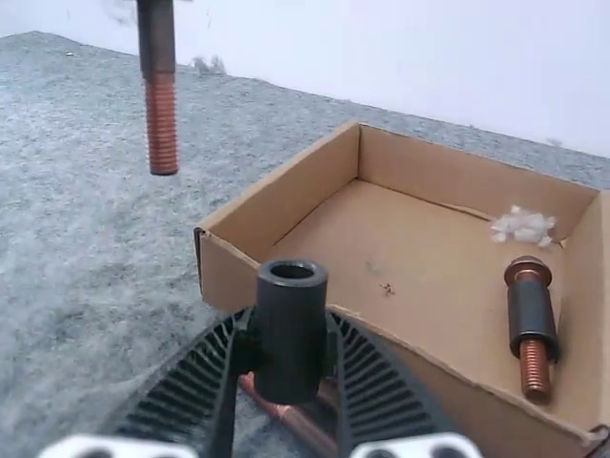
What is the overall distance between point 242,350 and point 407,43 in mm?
369

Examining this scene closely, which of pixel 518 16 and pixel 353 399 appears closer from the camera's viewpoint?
pixel 353 399

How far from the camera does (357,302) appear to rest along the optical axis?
8.02 inches

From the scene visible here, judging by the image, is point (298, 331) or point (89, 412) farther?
point (89, 412)

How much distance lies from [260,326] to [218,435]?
32 millimetres

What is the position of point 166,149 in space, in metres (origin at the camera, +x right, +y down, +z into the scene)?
(-0.043, -0.023, 0.125)

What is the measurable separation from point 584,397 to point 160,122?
6.07 inches

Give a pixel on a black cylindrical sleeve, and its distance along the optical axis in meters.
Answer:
(291, 291), 0.102 meters

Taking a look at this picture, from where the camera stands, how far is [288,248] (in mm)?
233

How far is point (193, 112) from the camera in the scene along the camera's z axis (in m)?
0.40

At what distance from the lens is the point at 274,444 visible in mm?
149

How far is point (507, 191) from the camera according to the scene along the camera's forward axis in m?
0.25

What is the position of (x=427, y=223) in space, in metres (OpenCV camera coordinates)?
(0.069, -0.004, 0.261)

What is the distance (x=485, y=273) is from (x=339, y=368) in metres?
0.15

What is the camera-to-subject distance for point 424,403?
0.08 meters

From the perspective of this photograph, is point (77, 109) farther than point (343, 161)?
Yes

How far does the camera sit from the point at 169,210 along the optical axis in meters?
0.27

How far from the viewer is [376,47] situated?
16.21 inches
